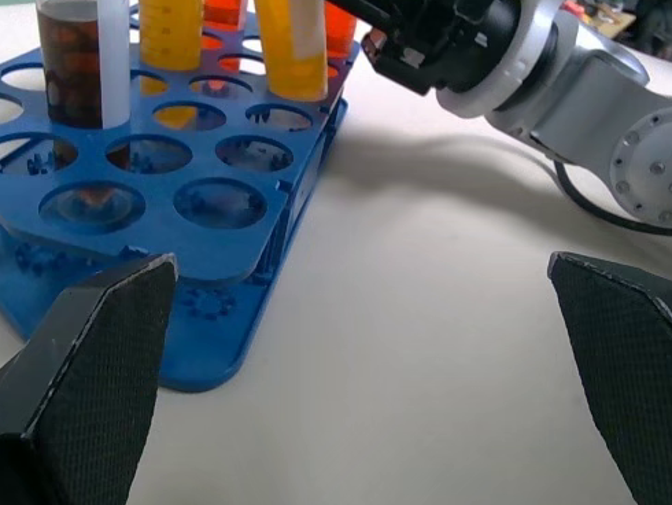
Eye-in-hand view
**Question:** what depth is the spot at <590, 310> at
A. 50 mm
B. 90 mm
C. 15 mm
D. 28 mm
**Answer:** B

**Question:** Looking at this photo, what's the depth of the spot at <343, 139>?
A. 318 mm
B. 188 mm
C. 539 mm
D. 914 mm
**Answer:** A

**Question:** How far does the camera sit from the spot at <152, 298>?
A. 90 mm
B. 182 mm
**Answer:** A

**Question:** How much is the distance from the spot at <590, 310> to the spot at <93, 357>?
A. 24 mm
B. 75 mm
C. 42 mm
D. 134 mm
**Answer:** B

